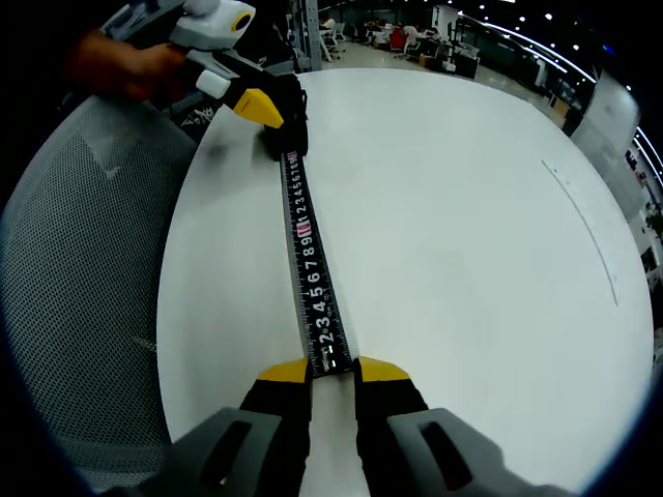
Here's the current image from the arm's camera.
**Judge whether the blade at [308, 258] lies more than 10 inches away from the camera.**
No

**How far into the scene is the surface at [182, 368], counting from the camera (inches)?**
4.9

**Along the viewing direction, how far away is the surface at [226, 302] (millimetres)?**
149

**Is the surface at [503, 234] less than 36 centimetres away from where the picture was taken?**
Yes

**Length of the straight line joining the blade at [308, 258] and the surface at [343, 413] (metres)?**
0.105

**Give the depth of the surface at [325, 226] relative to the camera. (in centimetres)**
17.6

